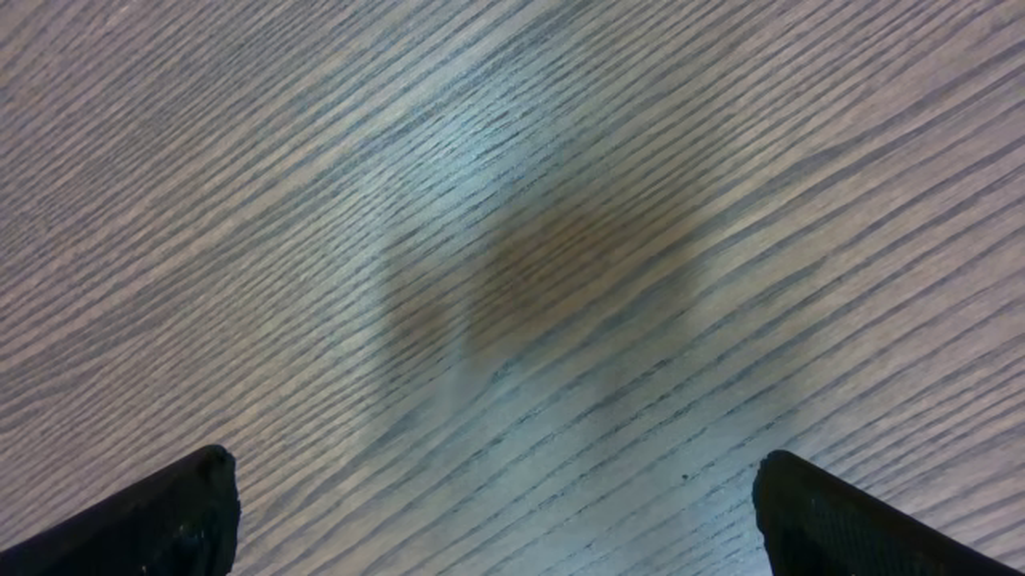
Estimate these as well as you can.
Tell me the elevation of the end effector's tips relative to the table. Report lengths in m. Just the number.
0.091
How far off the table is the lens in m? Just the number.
0.179
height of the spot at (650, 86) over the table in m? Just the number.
0.000
